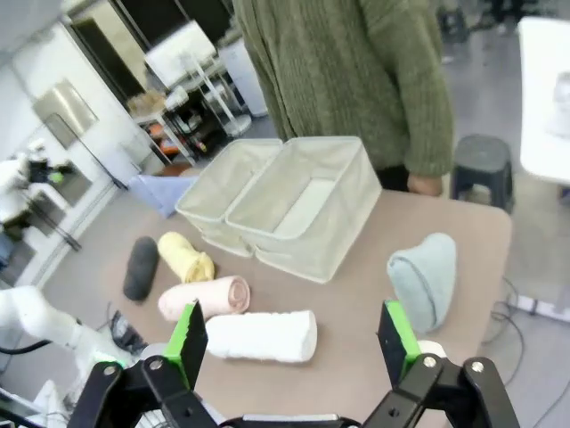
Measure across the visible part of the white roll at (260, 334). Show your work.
Physical size ~ 8.4 cm
Opposite edges: (260, 313), (262, 360)
Apparent size = sqrt((262 - 260)**2 + (360 - 313)**2) = 47 px
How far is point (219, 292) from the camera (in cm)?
64.4
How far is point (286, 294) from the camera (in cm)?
65.8
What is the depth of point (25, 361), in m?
2.533
